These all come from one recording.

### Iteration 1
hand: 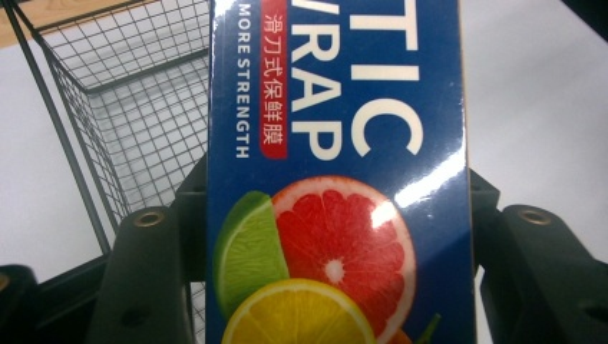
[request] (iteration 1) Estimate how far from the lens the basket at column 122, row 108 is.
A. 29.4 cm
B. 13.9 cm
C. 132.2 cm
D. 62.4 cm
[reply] A
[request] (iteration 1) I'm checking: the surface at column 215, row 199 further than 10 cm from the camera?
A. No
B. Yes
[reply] A

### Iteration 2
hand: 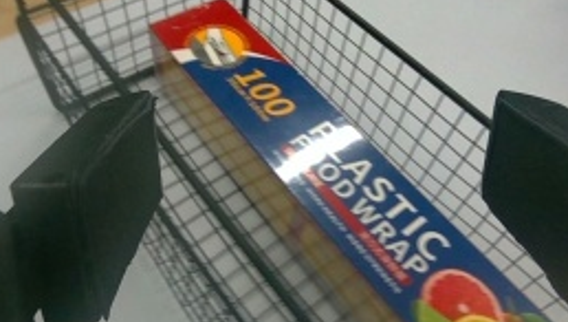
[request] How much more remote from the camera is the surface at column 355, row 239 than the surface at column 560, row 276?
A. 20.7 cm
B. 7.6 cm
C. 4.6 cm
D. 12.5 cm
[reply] D
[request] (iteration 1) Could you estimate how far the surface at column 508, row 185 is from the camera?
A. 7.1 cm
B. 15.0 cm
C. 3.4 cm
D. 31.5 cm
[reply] D
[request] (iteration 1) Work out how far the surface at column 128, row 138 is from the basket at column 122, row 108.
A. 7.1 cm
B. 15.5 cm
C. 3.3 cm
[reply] C
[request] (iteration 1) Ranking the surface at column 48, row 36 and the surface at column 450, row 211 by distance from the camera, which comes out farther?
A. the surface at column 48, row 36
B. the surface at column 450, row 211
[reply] A
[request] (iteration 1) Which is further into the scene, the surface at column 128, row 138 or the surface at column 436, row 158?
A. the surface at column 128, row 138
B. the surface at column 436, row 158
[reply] A
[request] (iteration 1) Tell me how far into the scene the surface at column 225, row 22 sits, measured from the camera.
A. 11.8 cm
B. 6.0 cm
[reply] B
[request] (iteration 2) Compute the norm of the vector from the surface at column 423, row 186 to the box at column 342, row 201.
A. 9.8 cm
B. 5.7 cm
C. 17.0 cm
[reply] A
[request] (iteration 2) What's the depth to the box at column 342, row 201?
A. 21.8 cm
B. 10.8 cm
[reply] A
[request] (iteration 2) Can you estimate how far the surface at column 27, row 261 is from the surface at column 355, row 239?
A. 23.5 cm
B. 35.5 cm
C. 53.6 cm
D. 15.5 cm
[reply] D
